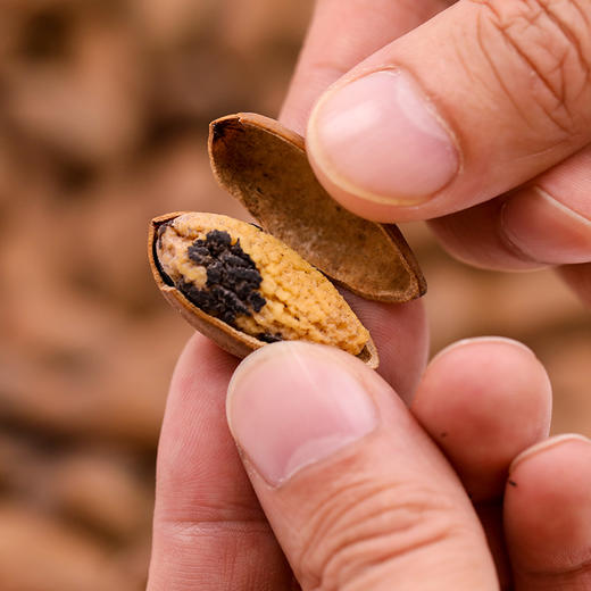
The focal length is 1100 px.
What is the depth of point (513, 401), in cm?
11.0
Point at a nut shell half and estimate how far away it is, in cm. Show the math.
Position in the image: (207, 321)
Edge pixels: (150, 266), (375, 366)
Size in pixels = sqrt((375 - 150)**2 + (366 - 266)**2) = 246 px
Actual size ~ 2.7 cm
Depth = focal length * actual size / size in pixels = 1100 * 2.7 / 246 = 12.1 cm
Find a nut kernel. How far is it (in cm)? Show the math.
Position in the image: (254, 282)
Edge pixels: (158, 230), (367, 341)
Size in pixels = sqrt((367 - 158)**2 + (341 - 230)**2) = 237 px
Actual size ~ 2.6 cm
Depth = focal length * actual size / size in pixels = 1100 * 2.6 / 237 = 12.1 cm
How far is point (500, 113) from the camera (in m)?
0.112
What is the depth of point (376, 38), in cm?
14.7
